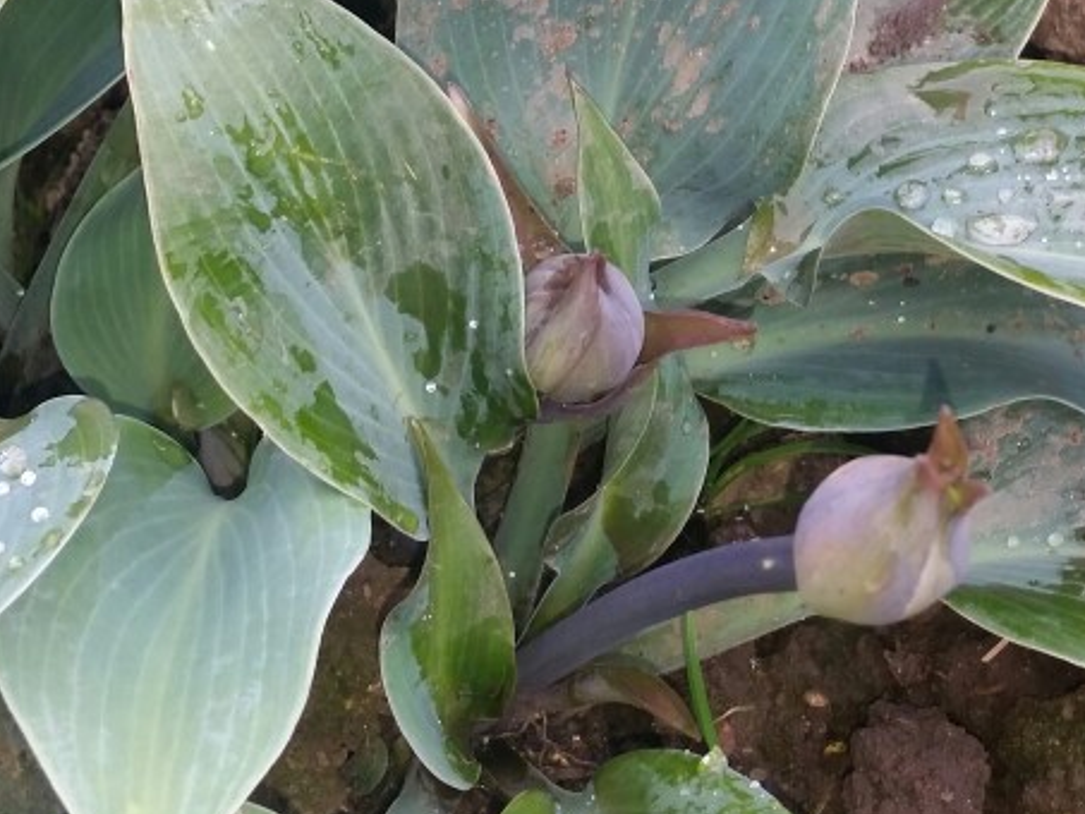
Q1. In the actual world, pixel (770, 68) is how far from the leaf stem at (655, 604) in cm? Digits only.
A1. 9.6

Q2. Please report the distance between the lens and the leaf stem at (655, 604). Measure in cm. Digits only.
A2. 39.2

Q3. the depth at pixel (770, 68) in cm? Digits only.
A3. 43.6

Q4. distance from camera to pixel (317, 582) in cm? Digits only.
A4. 35.8

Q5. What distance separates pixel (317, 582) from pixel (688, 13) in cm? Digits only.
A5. 12.8

